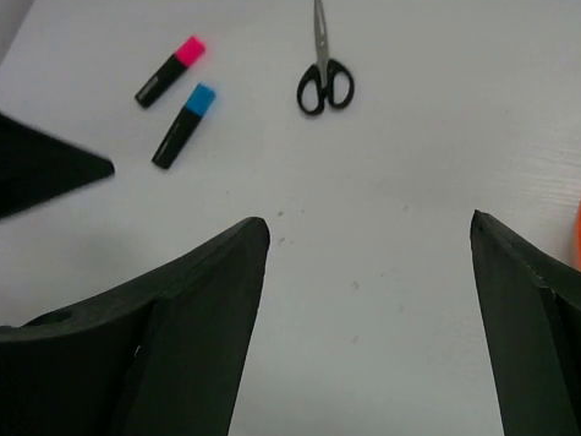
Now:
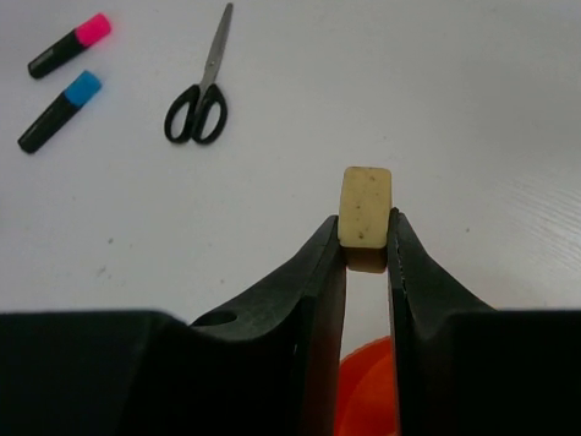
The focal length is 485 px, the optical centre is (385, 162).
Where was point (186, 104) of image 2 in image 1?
[311, 82]
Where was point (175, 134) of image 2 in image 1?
[310, 107]
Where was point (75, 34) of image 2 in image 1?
[175, 57]
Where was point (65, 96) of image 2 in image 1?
[187, 108]
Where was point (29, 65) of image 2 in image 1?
[137, 96]
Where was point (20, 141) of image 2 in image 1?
[154, 159]
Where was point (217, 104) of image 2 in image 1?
[340, 73]
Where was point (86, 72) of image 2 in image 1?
[199, 85]
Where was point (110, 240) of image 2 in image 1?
[280, 213]
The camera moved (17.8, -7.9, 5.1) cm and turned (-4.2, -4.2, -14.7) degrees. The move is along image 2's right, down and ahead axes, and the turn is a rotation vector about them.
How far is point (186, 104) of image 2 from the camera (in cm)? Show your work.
In image 1: (311, 82)
Lens distortion: small
Corrected for the turn = (311, 82) rotated by (4.2, 4.2, 14.7) degrees = (373, 34)
Parallax in x = 373 - 186 = 187 px
Pixels from centre = 373 - 385 = -12 px
Depth = (focal length * move right - pixels from centre * move ahead) / parallax = (485 * 17.8 - (-12) * 5.1) / 187 = (8633 - (-61.2)) / 187 = 8694.2 / 187 = 46.5 cm
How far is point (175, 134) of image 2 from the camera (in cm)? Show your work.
In image 1: (310, 107)
Lens distortion: small
Corrected for the turn = (310, 107) rotated by (4.2, 4.2, 14.7) degrees = (366, 59)
Parallax in x = 366 - 175 = 191 px
Pixels from centre = 366 - 385 = -19 px
Depth = (focal length * move right - pixels from centre * move ahead) / parallax = (485 * 17.8 - (-19) * 5.1) / 191 = (8633 - (-96.9)) / 191 = 8729.9 / 191 = 45.7 cm
